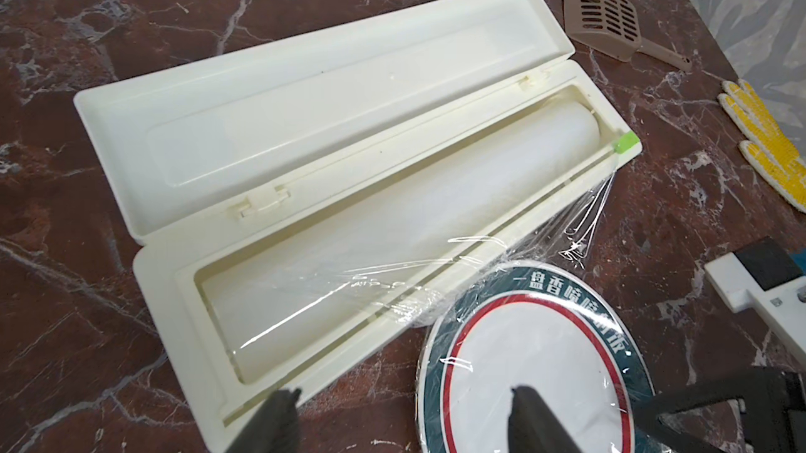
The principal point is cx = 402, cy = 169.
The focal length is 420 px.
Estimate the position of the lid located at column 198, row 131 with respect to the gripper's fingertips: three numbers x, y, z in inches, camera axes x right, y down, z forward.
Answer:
(-4.2, -2.8, 4.9)
